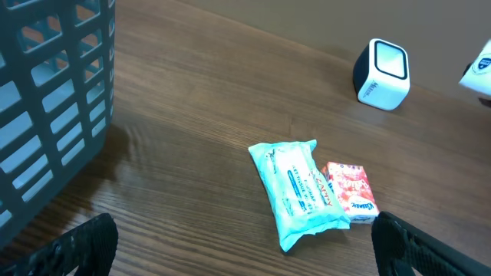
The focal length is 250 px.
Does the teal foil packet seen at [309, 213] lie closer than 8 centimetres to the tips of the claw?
No

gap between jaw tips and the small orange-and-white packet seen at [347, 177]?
25.7 centimetres

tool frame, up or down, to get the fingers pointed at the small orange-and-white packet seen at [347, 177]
Down

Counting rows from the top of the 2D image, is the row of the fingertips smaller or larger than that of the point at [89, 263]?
Smaller

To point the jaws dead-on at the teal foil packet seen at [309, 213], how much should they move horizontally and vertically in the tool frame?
6.6 centimetres to the right and 11.1 centimetres down

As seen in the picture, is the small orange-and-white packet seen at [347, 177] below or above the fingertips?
Above

